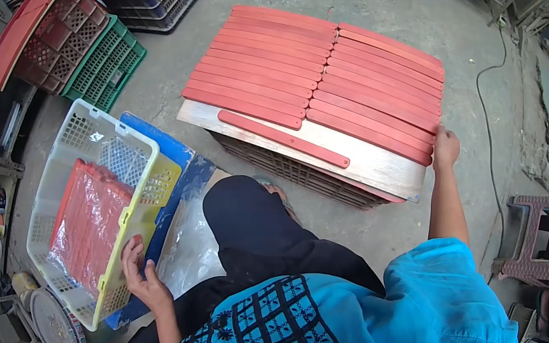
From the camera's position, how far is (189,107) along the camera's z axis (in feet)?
1.902

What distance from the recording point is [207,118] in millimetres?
570

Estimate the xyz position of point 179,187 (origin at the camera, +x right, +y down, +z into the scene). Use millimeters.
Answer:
(-238, 40, 599)

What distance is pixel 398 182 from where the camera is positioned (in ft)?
1.652

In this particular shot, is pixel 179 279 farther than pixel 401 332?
Yes

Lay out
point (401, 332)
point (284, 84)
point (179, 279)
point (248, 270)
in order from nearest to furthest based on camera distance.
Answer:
point (401, 332) → point (248, 270) → point (284, 84) → point (179, 279)

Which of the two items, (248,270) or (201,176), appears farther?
(201,176)

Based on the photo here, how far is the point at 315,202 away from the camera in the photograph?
845 millimetres

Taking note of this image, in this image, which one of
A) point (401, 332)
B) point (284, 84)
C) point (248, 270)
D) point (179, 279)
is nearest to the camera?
point (401, 332)

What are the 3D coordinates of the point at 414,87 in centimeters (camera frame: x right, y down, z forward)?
(33.9, -20.7, 51.8)

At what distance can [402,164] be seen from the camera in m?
0.511

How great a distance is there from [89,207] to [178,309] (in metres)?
0.331

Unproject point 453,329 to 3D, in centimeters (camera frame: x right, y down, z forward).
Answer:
(13.4, 11.9, 12.3)

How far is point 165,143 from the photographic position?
600 millimetres

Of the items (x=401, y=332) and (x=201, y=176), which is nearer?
(x=401, y=332)

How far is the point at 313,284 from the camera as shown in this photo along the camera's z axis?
0.791 feet

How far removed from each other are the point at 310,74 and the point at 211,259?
0.569 meters

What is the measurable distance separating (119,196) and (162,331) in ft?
1.045

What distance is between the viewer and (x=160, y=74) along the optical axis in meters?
0.986

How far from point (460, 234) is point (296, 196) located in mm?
582

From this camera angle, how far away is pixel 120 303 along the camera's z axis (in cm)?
49.0

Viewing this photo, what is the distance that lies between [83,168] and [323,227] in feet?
2.486

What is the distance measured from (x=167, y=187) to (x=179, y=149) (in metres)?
0.101
